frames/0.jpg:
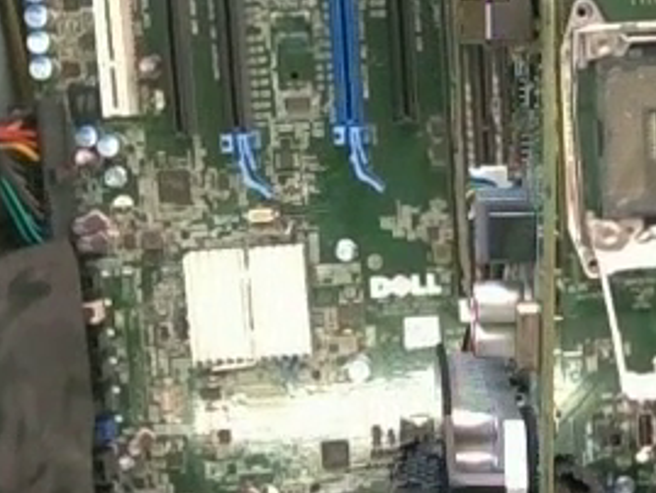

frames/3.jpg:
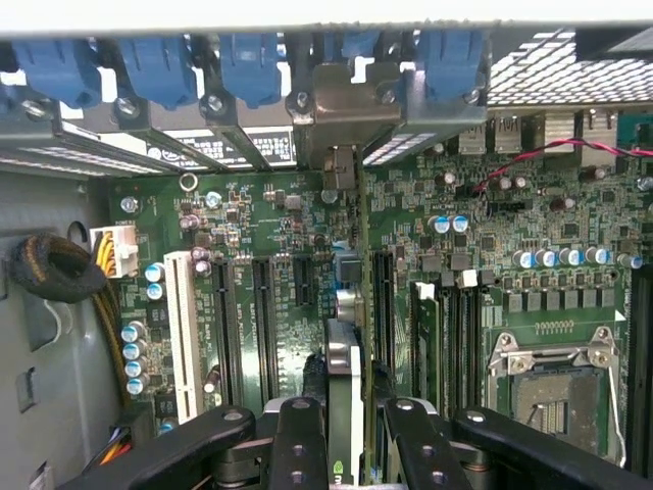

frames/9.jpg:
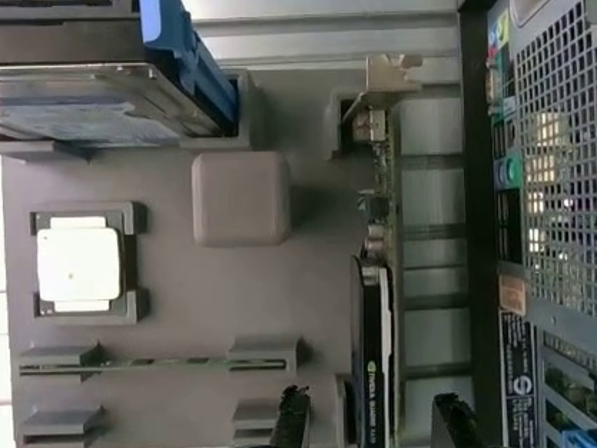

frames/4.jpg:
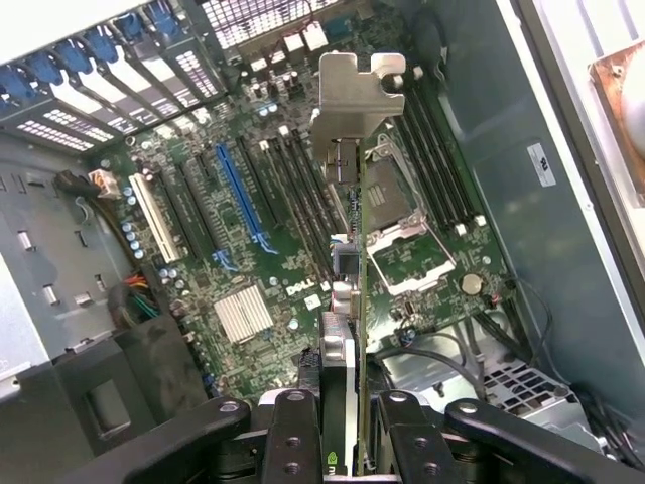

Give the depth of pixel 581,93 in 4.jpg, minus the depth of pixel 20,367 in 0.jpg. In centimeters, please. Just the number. 11
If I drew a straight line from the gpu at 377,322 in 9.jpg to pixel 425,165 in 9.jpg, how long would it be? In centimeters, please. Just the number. 12
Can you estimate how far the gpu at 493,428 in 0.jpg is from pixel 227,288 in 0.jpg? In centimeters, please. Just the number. 23
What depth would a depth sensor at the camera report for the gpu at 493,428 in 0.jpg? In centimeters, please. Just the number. 14
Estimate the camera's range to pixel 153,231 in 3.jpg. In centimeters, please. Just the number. 20
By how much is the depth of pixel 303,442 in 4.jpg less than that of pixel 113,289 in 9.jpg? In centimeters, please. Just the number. 22
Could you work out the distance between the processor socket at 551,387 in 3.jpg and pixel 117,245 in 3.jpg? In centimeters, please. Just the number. 24
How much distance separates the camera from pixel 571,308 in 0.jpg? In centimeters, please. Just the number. 36
